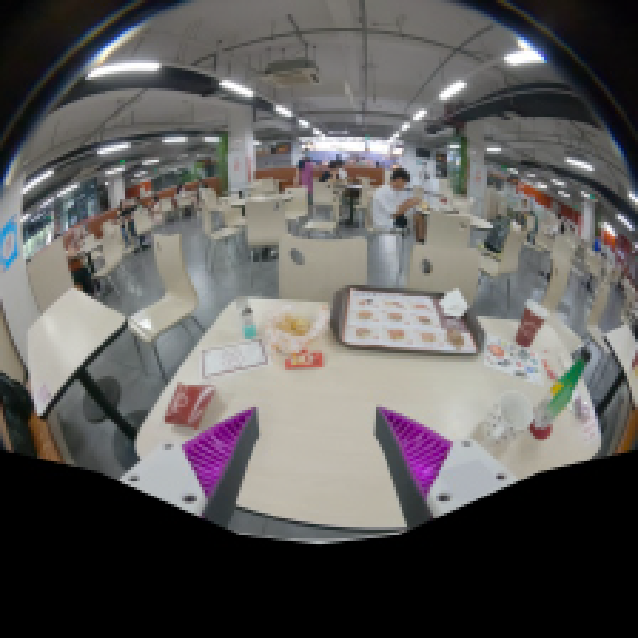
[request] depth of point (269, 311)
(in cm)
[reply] about 60.9 cm
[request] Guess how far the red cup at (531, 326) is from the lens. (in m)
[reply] about 0.511 m
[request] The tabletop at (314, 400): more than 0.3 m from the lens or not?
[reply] yes
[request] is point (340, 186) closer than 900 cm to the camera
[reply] yes
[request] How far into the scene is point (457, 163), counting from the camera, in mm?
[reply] about 4944 mm
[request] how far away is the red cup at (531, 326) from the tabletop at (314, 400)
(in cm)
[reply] about 62.8 cm
